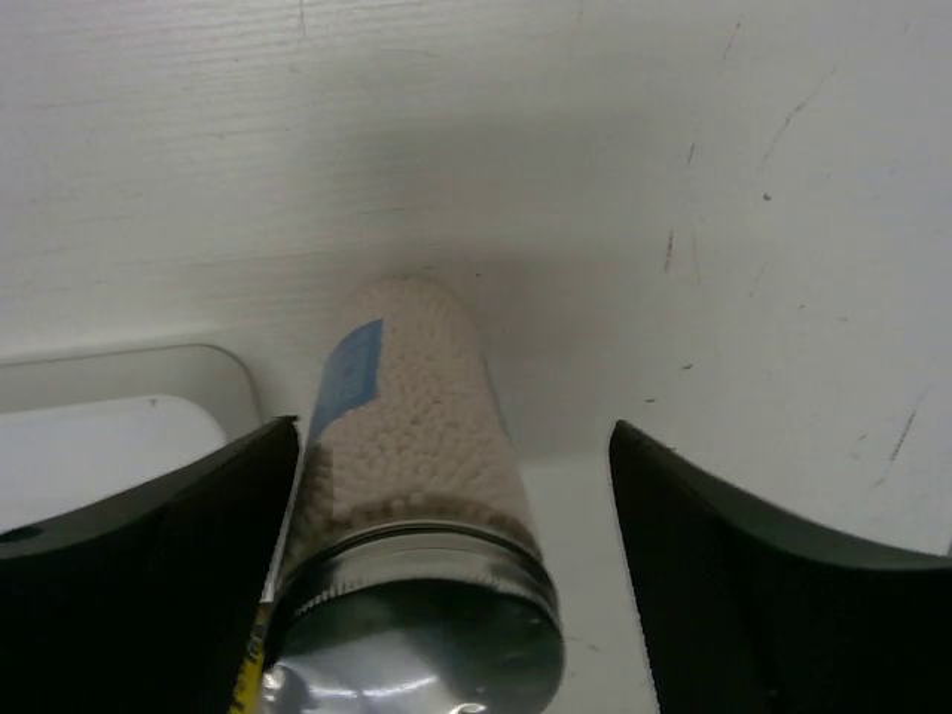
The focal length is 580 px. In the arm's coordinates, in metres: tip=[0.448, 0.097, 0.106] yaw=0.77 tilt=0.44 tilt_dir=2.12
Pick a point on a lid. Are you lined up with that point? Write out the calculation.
Lid: at (421, 618)
Spot straight below the gripper: (451, 430)
Offset right in the image ≈ -0.008 m
Offset up in the image ≈ 0.000 m
Image right, in the arm's axes = (cos(yaw), sin(yaw)) = (cos(0.77), sin(0.77)) = (0.718, 0.696)
Image up, in the arm's axes = (-sin(yaw), cos(yaw)) = (-0.696, 0.718)
Move = offset right × image right + offset up × image up = -0.008 × (0.718, 0.696) + 0.000 × (-0.696, 0.718) = (-0.006, -0.006) m
Target = tip + move = (0.448, 0.097) + (-0.006, -0.006) = (0.442, 0.091) m
Length of the move = √((-0.006)² + (-0.006)²) = 0.008 m
Lined up (within 0.02 m)? 0.008 < 0.02, so yes
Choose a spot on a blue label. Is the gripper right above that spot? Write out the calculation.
Blue label: at (348, 383)
Spot straight below the gripper: (451, 430)
Offset right in the image ≈ -0.027 m
Offset up in the image ≈ 0.007 m
Image right, in the arm's axes = (cos(yaw), sin(yaw)) = (cos(0.77), sin(0.77)) = (0.718, 0.696)
Image up, in the arm's axes = (-sin(yaw), cos(yaw)) = (-0.696, 0.718)
Move = offset right × image right + offset up × image up = -0.027 × (0.718, 0.696) + 0.007 × (-0.696, 0.718) = (-0.024, -0.014) m
Target = tip + move = (0.448, 0.097) + (-0.024, -0.014) = (0.424, 0.083) m
Length of the move = √((-0.024)² + (-0.014)²) = 0.028 m
Lined up (within 0.02 m)? 0.028 ≥ 0.02, so no
